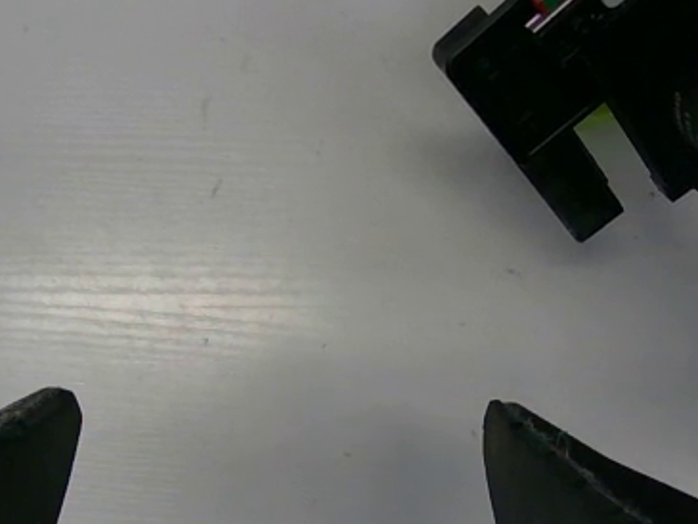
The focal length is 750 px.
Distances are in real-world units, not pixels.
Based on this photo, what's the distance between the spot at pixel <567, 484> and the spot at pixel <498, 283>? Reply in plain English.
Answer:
26.1 centimetres or so.
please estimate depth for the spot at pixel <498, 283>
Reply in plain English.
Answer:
Somewhere near 35.7 centimetres.
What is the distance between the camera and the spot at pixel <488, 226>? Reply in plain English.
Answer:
Depth: 36.0 centimetres.
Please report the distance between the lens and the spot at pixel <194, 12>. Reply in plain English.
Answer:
Its depth is about 35.8 centimetres.
